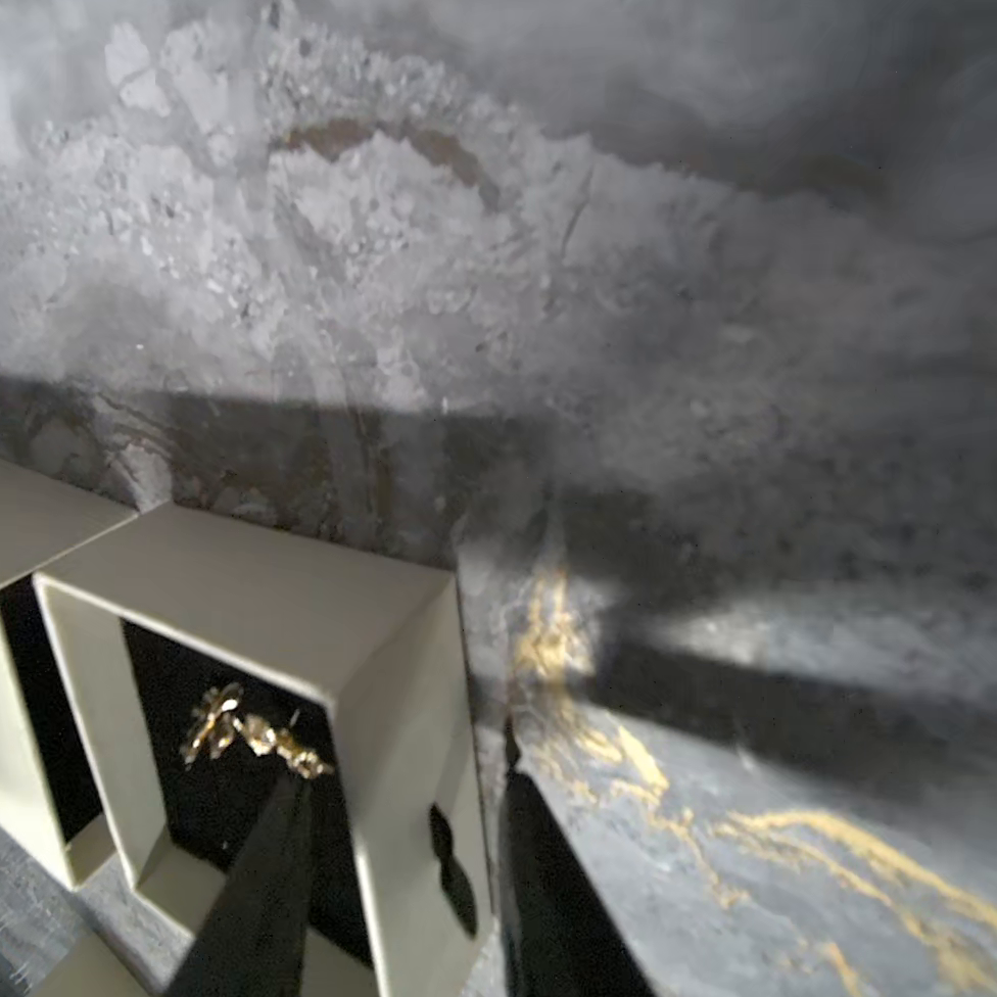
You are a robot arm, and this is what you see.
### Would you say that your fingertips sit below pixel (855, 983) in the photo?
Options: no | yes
no

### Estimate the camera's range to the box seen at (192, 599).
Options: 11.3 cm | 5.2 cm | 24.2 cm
11.3 cm

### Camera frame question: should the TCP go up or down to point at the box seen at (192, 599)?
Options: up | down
up

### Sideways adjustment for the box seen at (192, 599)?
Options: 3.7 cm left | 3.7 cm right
3.7 cm left

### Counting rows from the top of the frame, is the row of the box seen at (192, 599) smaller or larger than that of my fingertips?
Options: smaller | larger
smaller

